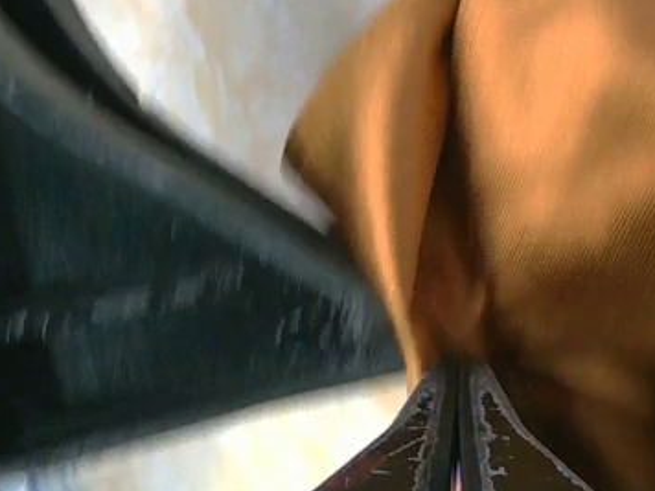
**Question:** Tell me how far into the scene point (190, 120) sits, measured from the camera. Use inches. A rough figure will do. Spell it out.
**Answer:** eleven inches

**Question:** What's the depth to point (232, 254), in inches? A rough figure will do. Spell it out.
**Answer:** six inches

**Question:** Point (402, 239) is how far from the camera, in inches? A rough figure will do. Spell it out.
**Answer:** five inches

